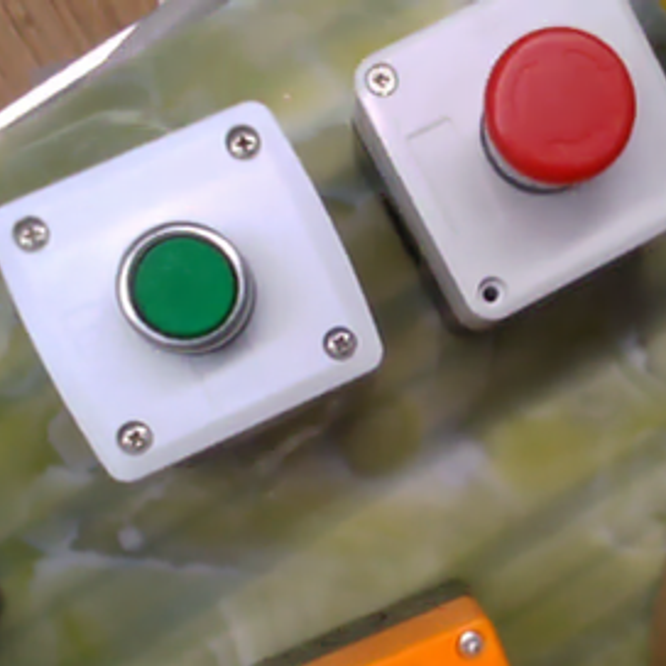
* **distance from camera to the red cap at (561,86):** 25cm
* **the green cap at (179,273) depth value:** 25cm
